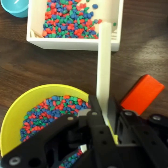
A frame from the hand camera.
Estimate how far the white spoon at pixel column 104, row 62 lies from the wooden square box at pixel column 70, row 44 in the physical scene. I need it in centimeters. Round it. 11 centimeters.
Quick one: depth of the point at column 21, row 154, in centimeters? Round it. 8 centimeters.
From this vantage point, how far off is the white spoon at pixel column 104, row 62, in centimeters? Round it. 15 centimeters.
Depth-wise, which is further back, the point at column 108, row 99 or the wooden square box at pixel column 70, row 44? The wooden square box at pixel column 70, row 44.
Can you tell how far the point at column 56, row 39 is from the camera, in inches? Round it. 9 inches.
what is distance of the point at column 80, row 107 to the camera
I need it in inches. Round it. 10 inches.
